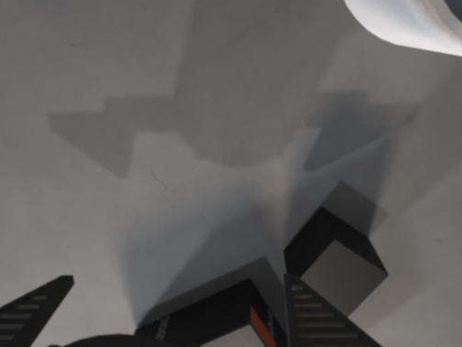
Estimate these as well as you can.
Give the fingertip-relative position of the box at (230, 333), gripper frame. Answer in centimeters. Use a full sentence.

The hand-frame displacement from the fingertips to the box at (230, 333) is 1.8 cm right, 4.7 cm down and 2.1 cm forward.

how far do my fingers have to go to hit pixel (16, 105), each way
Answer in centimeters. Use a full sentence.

My fingers reach pixel (16, 105) once I move 8.3 cm left, 6.1 cm up and 5.1 cm forward.

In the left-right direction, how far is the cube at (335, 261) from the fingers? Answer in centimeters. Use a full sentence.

The off-center distance of the cube at (335, 261) from the gripper centerline is 6.8 cm right.

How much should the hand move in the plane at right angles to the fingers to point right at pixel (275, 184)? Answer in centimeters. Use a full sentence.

In the wrist camera view, aligning the jaws with pixel (275, 184) takes a move of 4.1 cm right and 1.8 cm up.

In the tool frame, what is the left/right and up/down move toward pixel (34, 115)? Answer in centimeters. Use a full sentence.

Before approaching pixel (34, 115), the arm must first move 7.6 cm left and 5.6 cm up.

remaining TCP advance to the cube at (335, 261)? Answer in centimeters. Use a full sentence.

Counting only the direction the gripper points, the cube at (335, 261) is ahead of the jaw tips by 2.4 cm.

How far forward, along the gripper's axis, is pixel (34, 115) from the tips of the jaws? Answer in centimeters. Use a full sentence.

The axial distance from the jaws to pixel (34, 115) is 5.1 cm.

